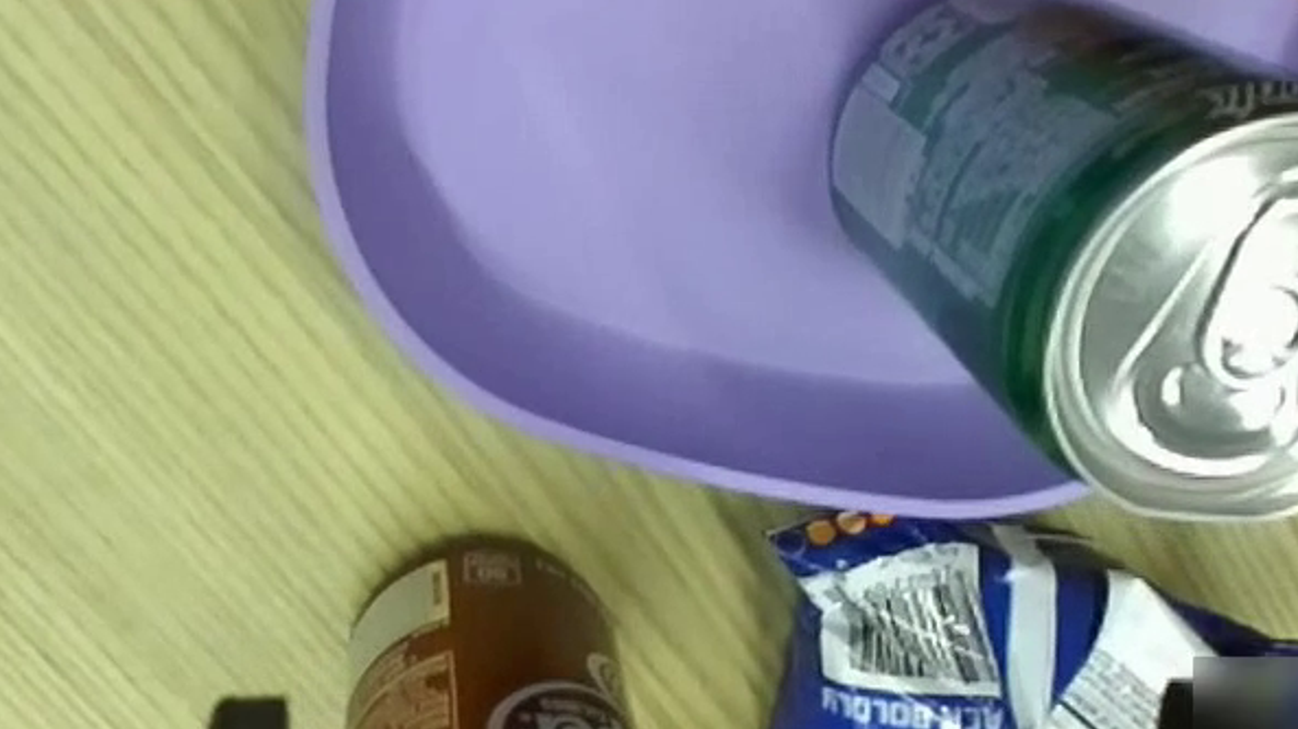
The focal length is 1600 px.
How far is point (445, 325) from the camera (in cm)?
28.8
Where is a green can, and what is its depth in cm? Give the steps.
Pixel: (1169, 235)
Edges: (1068, 466), (1216, 59)
Size in the image = sqrt((1216 - 1068)^2 + (466 - 59)^2) = 433 px
Physical size ≈ 5.3 cm
Distance = focal length * physical size / size in the image = 1600 * 5.3 / 433 = 19.6 cm
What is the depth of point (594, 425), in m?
0.291
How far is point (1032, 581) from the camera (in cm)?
29.5
